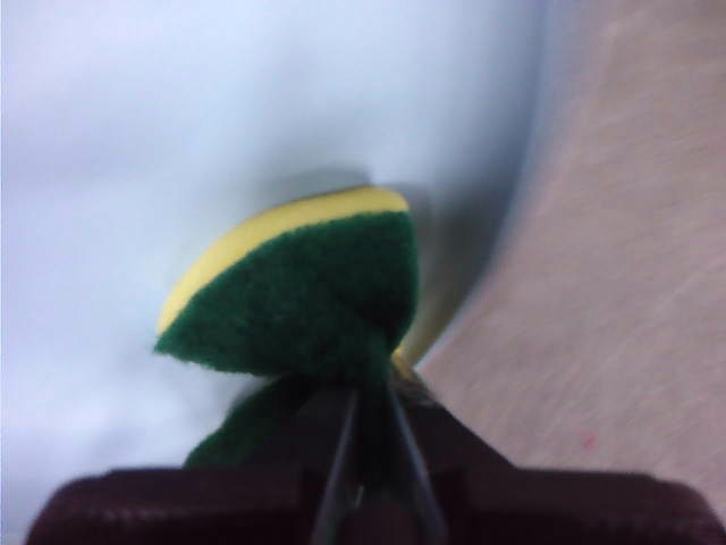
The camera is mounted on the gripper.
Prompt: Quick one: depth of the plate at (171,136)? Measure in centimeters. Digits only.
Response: 15.3

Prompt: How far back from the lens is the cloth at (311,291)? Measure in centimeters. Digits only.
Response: 14.5

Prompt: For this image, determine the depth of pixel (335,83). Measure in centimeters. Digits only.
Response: 16.2

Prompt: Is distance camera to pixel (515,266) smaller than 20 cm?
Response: Nope.

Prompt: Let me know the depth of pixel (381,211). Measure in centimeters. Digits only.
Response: 15.7

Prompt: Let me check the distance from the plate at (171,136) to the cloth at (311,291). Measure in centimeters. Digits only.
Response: 6.3

